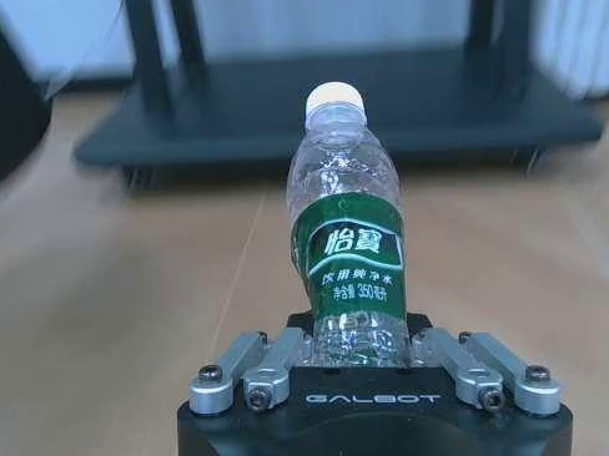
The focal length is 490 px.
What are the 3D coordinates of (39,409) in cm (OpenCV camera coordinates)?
(-22.2, 15.2, 42.6)

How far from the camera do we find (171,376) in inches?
17.28

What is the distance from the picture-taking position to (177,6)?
2.727ft

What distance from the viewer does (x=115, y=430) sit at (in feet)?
1.315

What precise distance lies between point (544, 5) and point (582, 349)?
0.600 m

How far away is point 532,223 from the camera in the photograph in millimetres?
572

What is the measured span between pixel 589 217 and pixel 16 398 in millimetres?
628

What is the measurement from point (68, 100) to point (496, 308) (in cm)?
99.6

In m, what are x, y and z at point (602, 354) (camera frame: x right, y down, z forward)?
(0.257, 0.110, 0.409)

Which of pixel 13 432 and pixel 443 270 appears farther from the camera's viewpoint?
pixel 443 270

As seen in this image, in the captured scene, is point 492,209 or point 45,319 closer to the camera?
point 45,319

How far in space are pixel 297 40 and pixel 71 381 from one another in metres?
0.740

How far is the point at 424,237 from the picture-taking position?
57.5cm

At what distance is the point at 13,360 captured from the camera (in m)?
0.477

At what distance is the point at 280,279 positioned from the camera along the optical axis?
53.7 centimetres

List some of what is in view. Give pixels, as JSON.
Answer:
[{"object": "bottle", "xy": [346, 248]}]

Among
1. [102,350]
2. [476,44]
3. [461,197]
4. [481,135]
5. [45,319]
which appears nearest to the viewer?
[102,350]

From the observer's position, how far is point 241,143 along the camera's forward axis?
603 millimetres
